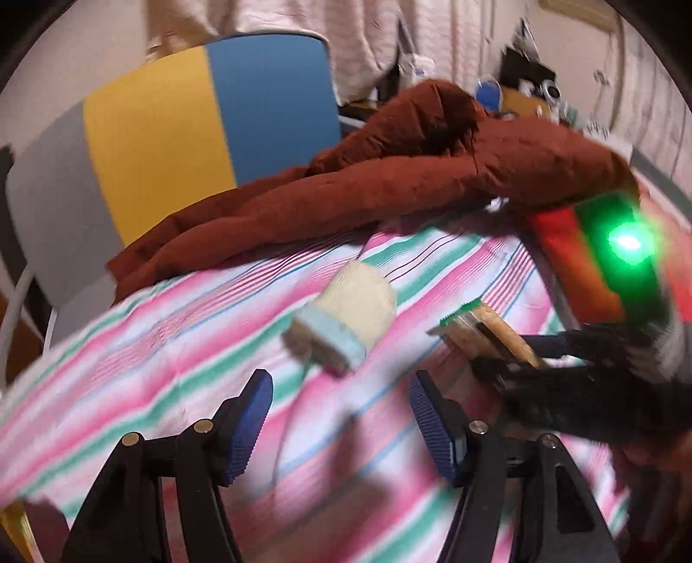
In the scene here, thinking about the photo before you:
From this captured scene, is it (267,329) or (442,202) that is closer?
(267,329)

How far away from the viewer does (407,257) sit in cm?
26.0

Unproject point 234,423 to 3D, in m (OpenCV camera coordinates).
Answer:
(-0.035, 0.040, 0.076)

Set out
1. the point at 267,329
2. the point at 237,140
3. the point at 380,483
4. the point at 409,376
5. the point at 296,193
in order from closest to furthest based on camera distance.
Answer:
the point at 380,483, the point at 409,376, the point at 267,329, the point at 296,193, the point at 237,140

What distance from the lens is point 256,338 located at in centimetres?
19.7

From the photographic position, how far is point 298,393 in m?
0.168

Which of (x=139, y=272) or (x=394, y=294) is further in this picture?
(x=139, y=272)

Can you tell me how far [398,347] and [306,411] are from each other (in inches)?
3.19

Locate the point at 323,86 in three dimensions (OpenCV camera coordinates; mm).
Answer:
(-49, -661, 621)

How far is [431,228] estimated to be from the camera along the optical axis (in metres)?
0.292

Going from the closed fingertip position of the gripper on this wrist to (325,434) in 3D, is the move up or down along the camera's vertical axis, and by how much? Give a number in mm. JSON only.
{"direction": "down", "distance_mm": 48}

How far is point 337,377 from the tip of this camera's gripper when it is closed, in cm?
4.9

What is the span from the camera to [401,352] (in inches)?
7.48

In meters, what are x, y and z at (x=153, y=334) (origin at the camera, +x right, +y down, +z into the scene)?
(-0.171, 0.030, 0.200)

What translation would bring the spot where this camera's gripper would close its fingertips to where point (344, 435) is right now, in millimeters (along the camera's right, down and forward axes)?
(3, 48, 20)

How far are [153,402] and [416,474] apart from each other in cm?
19.9

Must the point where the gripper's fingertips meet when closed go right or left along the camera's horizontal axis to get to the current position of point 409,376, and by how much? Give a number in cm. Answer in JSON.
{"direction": "right", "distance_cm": 4.9}

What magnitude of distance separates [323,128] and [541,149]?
2.256 ft

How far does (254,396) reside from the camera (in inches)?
3.70

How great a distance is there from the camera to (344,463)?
139 mm

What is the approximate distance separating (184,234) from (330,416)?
0.770 feet

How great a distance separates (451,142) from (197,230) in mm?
360

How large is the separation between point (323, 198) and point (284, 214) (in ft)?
0.123

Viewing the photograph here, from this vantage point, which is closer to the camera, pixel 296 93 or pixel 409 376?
pixel 409 376

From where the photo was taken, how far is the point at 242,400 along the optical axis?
0.090 metres

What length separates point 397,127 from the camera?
0.302 metres

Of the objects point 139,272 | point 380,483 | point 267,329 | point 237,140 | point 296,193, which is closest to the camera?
point 380,483
